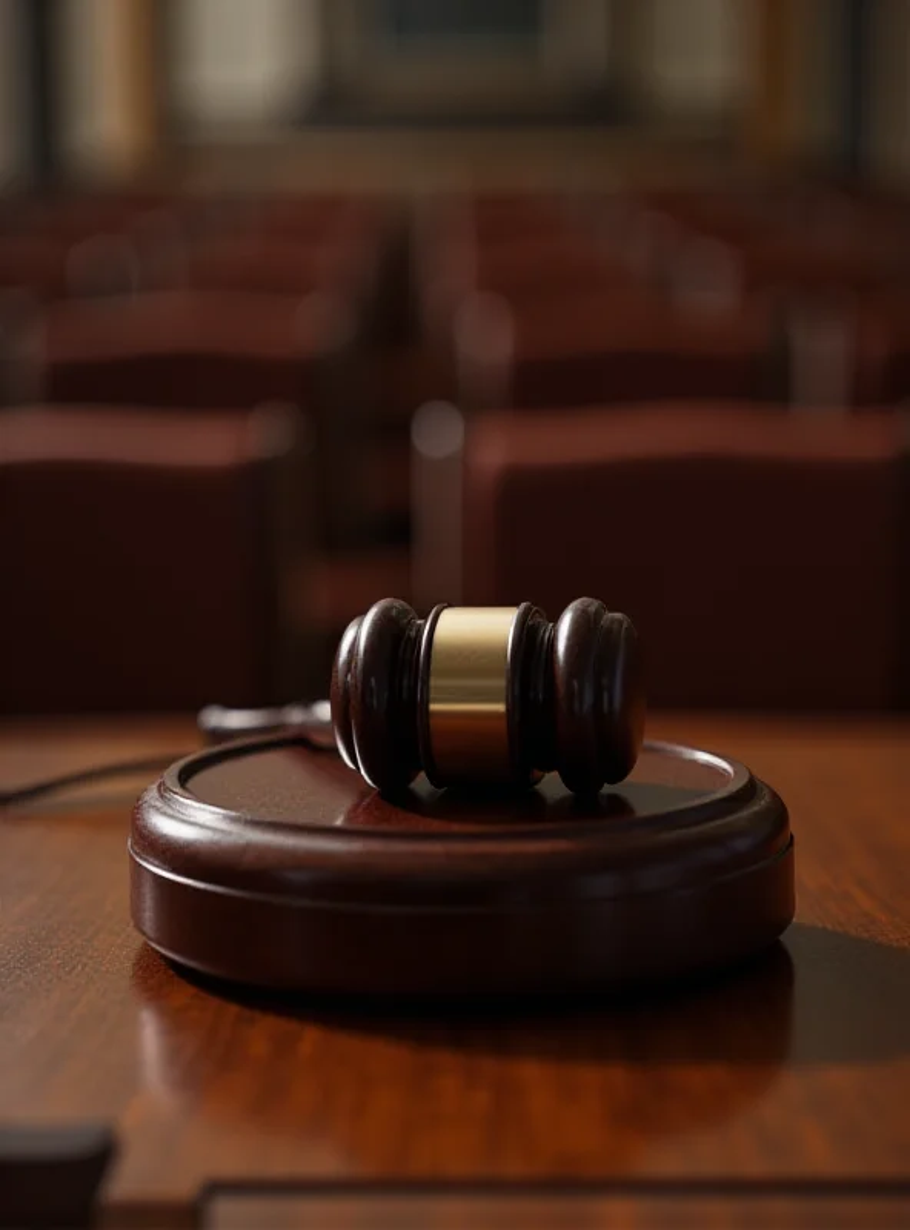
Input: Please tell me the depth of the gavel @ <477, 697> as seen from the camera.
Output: ~64.4 cm
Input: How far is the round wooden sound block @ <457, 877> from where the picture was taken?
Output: ~60.8 cm
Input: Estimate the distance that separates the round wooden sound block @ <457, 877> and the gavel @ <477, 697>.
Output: ~5.2 cm
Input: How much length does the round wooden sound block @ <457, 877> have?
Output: ~14.0 cm
